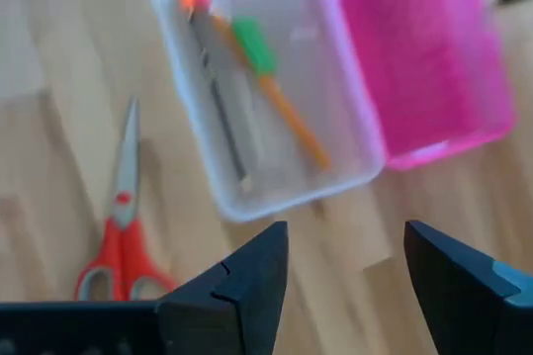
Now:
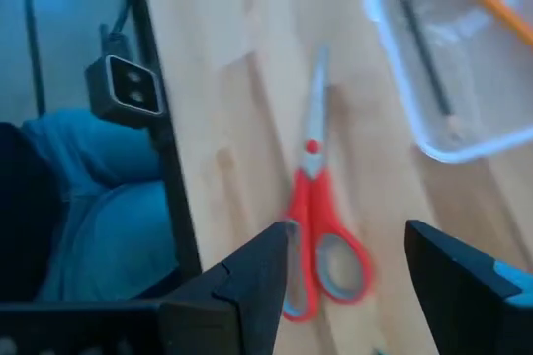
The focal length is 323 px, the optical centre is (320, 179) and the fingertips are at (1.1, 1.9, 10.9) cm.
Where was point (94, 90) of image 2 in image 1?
out of view
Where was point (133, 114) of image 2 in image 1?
out of view
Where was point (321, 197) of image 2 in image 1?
[134, 245]
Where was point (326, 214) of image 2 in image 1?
[139, 260]
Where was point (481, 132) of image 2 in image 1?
[265, 194]
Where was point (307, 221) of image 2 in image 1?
[119, 267]
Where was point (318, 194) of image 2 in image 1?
[130, 242]
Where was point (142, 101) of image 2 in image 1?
out of view
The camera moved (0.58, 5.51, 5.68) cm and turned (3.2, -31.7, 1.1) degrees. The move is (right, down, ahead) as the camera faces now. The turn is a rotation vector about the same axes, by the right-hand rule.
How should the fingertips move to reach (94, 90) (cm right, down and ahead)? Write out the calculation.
Match in image 1: out of view, so can't triangulate
Depth ≈ 24.3 cm
Right of the camera ≈ -17.3 cm
Down from the camera ≈ -6.8 cm
From the fingertips = (right, down, depth) − fingertips = (-17.3, -6.8, 24.3) − (1.1, 1.9, 10.9) = (-18.4, -8.7, 13.4) cm
If I closed now, would that point be between the fingertips? no
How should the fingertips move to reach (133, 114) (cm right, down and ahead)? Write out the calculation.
Match in image 1: out of view, so can't triangulate
Depth ≈ 25.1 cm
Right of the camera ≈ -14.8 cm
Down from the camera ≈ -5.1 cm
From the fingertips = (right, down, depth) − fingertips = (-14.8, -5.1, 25.1) − (1.1, 1.9, 10.9) = (-15.9, -7.0, 14.2) cm
If I closed now, would that point be between the fingertips? no
